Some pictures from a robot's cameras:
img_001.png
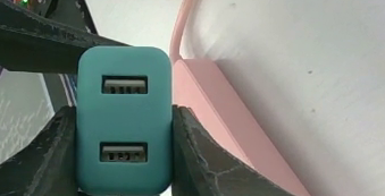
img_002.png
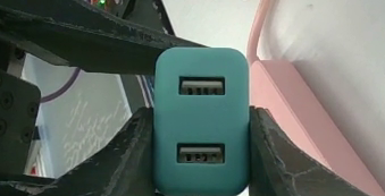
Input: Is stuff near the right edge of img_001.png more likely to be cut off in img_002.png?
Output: Yes.
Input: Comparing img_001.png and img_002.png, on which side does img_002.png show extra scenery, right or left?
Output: Left.
